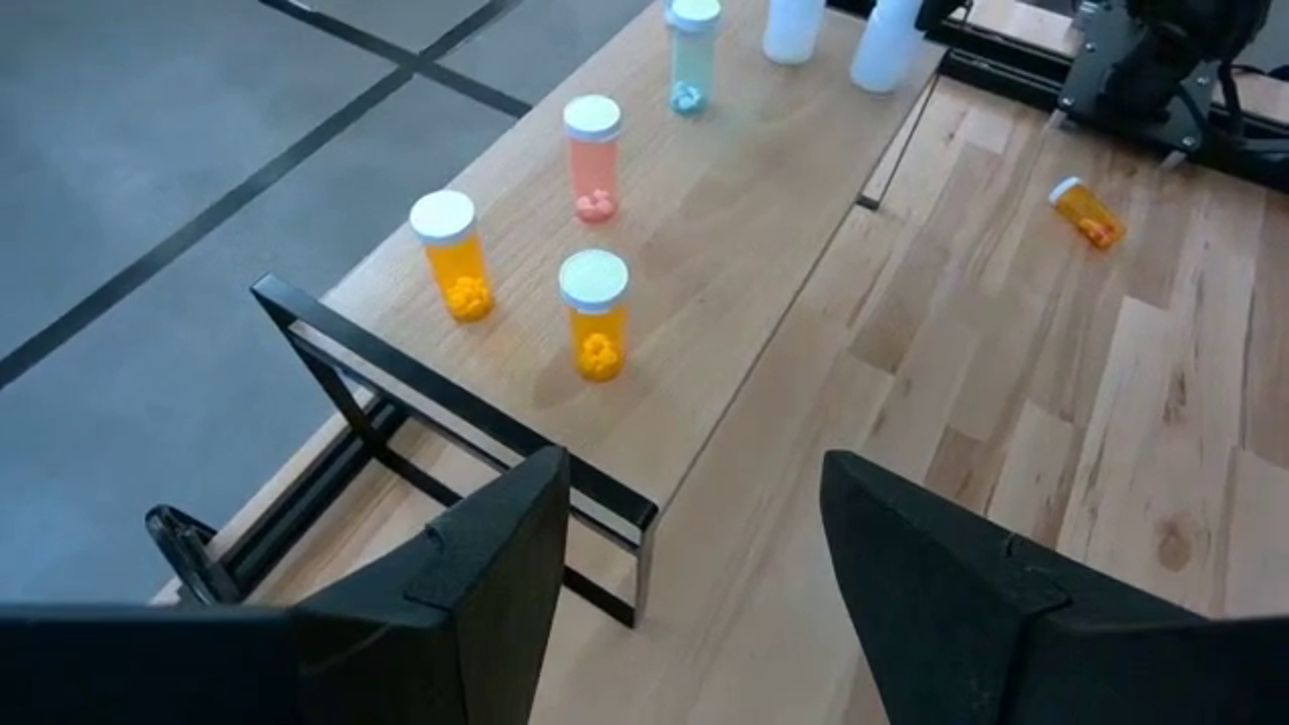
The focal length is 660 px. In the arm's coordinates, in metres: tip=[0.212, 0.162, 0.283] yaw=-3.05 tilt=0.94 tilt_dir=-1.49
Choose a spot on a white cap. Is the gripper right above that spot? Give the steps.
White cap: pixel (593, 270)
Going straight down, the gripper lands at: (660, 705)
Offset right in the image ≈ -0.030 m
Offset up in the image ≈ 0.127 m
Image right, in the arm's axes = (cos(yaw), sin(yaw)) = (cos(-3.05), sin(-3.05)) = (-0.996, -0.091)
Image up, in the arm's axes = (-sin(yaw), cos(yaw)) = (0.091, -0.996)
Move = offset right * image right + offset up * image up = -0.030 * (-0.996, -0.091) + 0.127 * (0.091, -0.996) = (0.041, -0.124) m
New position = tip + move = (0.212, 0.162) + (0.041, -0.124) = (0.253, 0.038) m
Length of the move = sqrt(0.041^2 + (-0.124)^2) = 0.131 m
Lined up (within 0.02 m)? 0.131 >= 0.02, so no
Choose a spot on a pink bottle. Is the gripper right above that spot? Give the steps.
Pink bottle: pixel (593, 113)
Going straight down, the gripper lands at: (660, 705)
Offset right in the image ≈ -0.035 m
Offset up in the image ≈ 0.223 m
Image right, in the arm's axes = (cos(yaw), sin(yaw)) = (cos(-3.05), sin(-3.05)) = (-0.996, -0.091)
Image up, in the arm's axes = (-sin(yaw), cos(yaw)) = (0.091, -0.996)
Move = offset right * image right + offset up * image up = -0.035 * (-0.996, -0.091) + 0.223 * (0.091, -0.996) = (0.055, -0.219) m
New position = tip + move = (0.212, 0.162) + (0.055, -0.219) = (0.267, -0.057) m
Length of the move = sqrt(0.055^2 + (-0.219)^2) = 0.226 m
Lined up (within 0.02 m)? 0.226 >= 0.02, so no
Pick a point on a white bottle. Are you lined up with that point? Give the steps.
White bottle: pixel (790, 43)
Going straight down, the gripper lands at: (660, 705)
Offset right in the image ≈ 0.082 m
Offset up in the image ≈ 0.360 m
Image right, in the arm's axes = (cos(yaw), sin(yaw)) = (cos(-3.05), sin(-3.05)) = (-0.996, -0.091)
Image up, in the arm's axes = (-sin(yaw), cos(yaw)) = (0.091, -0.996)
Move = offset right * image right + offset up * image up = 0.082 * (-0.996, -0.091) + 0.360 * (0.091, -0.996) = (-0.049, -0.366) m
New position = tip + move = (0.212, 0.162) + (-0.049, -0.366) = (0.163, -0.204) m
Length of the move = sqrt((-0.049)^2 + (-0.366)^2) = 0.369 m
Lined up (within 0.02 m)? 0.369 >= 0.02, so no
